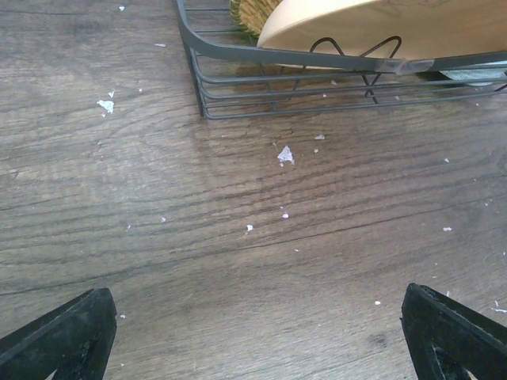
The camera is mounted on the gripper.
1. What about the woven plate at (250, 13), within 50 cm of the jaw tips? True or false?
True.
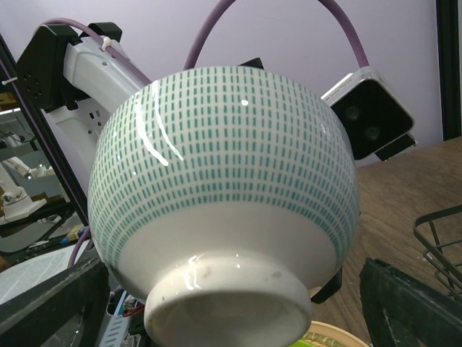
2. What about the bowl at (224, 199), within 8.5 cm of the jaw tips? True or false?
True.
